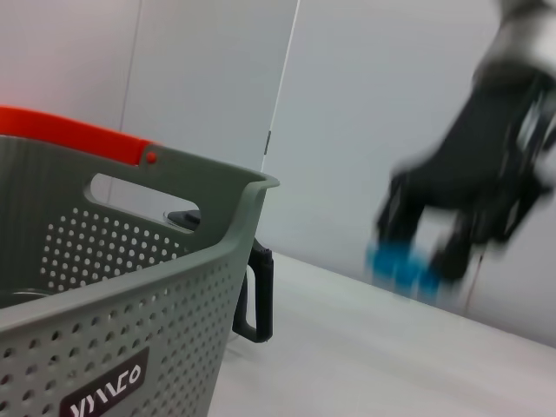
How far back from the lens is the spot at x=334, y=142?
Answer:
919 mm
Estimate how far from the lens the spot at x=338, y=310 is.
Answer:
741 mm
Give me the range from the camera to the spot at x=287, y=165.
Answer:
957 mm
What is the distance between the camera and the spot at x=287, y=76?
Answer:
935 mm
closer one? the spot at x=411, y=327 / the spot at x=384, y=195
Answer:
The spot at x=411, y=327
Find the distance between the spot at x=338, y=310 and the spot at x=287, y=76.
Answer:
429 mm
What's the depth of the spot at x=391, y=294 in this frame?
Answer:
892 mm
